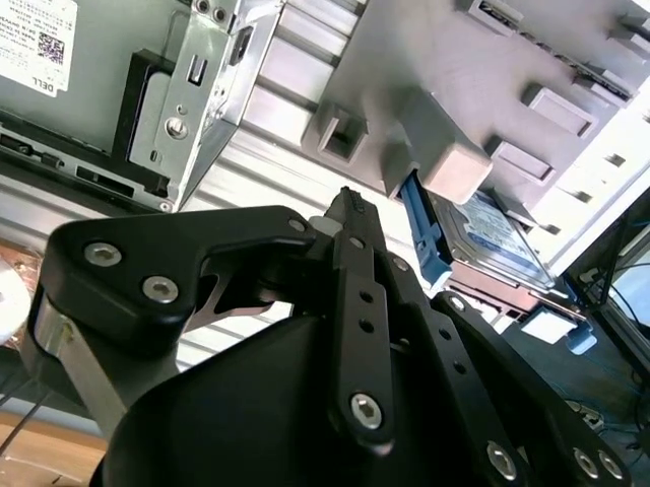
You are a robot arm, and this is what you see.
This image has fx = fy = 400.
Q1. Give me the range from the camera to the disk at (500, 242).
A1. Roughly 27.1 centimeters

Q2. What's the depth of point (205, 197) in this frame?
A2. Roughly 37.8 centimeters

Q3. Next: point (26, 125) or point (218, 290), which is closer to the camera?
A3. Point (218, 290)

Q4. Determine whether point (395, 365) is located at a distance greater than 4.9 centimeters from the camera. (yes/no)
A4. Yes

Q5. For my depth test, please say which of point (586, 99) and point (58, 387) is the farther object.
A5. Point (586, 99)

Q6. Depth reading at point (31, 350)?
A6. Roughly 8.4 centimeters

